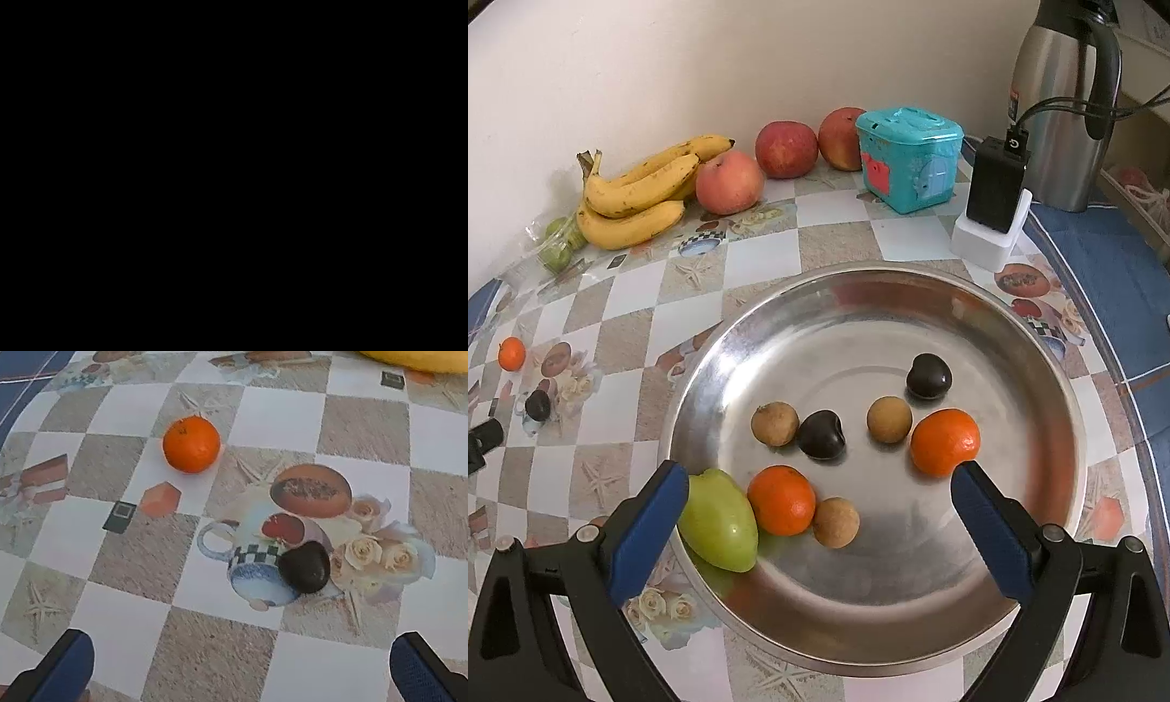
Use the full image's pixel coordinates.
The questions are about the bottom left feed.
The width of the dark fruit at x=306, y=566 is 27 mm.
